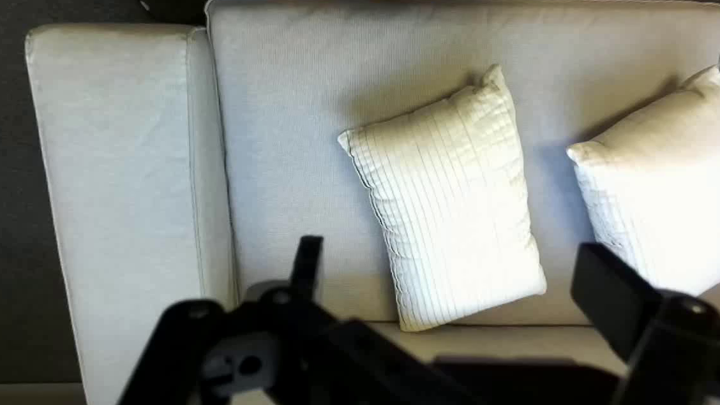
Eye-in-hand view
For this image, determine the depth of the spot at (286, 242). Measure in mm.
It's 890 mm away.
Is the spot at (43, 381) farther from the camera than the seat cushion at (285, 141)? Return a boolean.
true
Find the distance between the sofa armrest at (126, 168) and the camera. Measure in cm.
It's roughly 74.2 cm from the lens.
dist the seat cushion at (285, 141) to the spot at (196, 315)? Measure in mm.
It's about 745 mm.
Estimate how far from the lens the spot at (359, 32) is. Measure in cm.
Close to 78.3 cm.
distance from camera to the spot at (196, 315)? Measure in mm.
105 mm.
